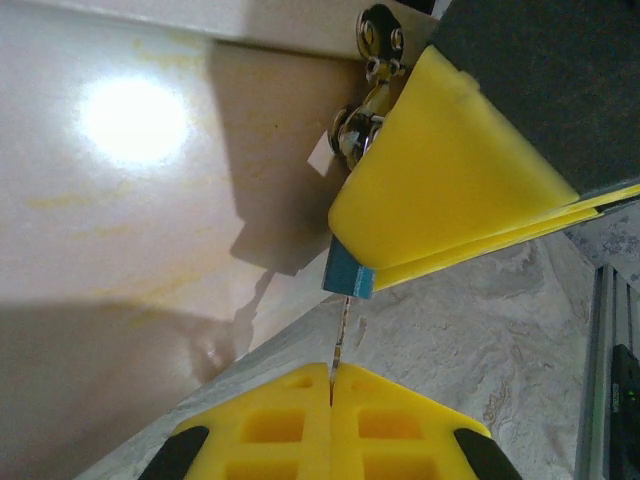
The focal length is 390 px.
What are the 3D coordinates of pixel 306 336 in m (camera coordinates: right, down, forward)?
(-0.011, 0.058, 0.238)

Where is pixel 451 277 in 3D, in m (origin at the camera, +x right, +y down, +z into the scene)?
(0.116, 0.034, 0.360)

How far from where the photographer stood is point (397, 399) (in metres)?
0.073

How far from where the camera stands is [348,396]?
74 mm

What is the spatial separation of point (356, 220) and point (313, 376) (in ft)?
0.112

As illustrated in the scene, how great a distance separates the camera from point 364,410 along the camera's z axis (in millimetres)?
70

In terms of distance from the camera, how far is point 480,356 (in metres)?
0.318

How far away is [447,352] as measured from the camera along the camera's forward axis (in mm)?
299

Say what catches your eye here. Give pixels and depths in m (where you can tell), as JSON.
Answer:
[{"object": "thin key", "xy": [340, 335]}, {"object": "little teal-blue padlock", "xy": [348, 280], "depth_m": 0.086}, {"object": "counter", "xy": [480, 340], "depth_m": 0.331}]

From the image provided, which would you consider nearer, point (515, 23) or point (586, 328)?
point (515, 23)

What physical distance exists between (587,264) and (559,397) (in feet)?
1.012

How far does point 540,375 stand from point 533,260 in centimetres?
17.2

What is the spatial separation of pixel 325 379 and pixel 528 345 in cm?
35.0

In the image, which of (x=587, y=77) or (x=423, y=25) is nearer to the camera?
(x=587, y=77)

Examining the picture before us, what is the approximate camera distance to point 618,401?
38.9cm

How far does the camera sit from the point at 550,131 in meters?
0.060

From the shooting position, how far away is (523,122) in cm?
6.2
